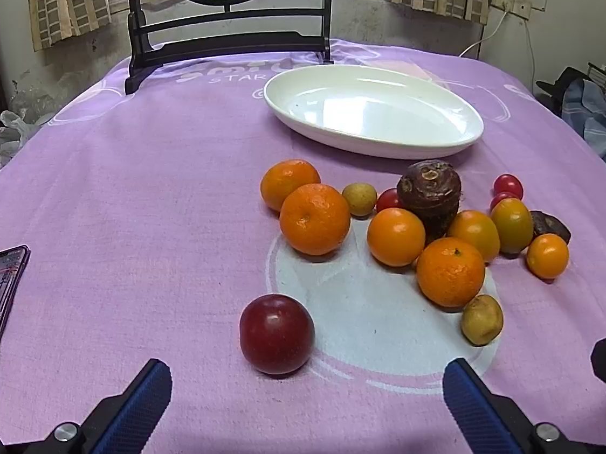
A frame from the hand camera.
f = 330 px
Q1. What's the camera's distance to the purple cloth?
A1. Looks like 0.260 m.

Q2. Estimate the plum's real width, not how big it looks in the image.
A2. Just about 0.035 m.

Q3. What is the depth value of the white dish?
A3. Close to 0.259 m.

